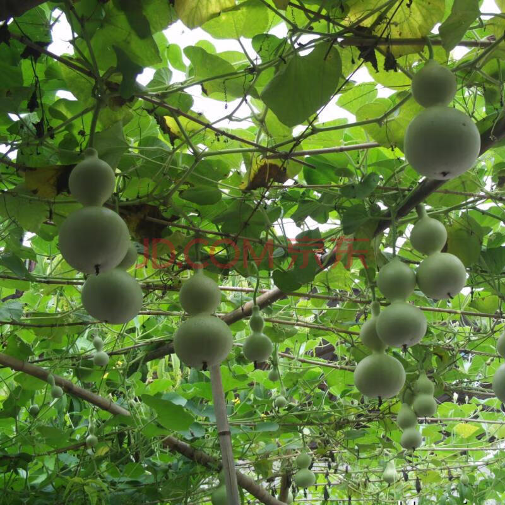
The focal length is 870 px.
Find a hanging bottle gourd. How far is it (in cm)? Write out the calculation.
Location: (440, 127)
Opposite edges: (430, 46), (446, 178)
Size in pixels = sqrt((446 - 430)**2 + (178 - 46)**2) = 133 px
Actual size ~ 22.0 cm
Depth = focal length * actual size / size in pixels = 870 * 22.0 / 133 = 143.9 cm
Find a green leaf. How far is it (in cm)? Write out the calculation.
Location: (303, 84)
Opposite edges: (274, 113), (338, 51)
Size in pixels = sqrt((338 - 274)**2 + (113 - 51)**2) = 89 px
Actual size ~ 16.0 cm
Depth = focal length * actual size / size in pixels = 870 * 16.0 / 89 = 156.4 cm
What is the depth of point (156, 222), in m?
2.003
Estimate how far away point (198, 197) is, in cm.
197.5
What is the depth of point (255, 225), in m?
2.069
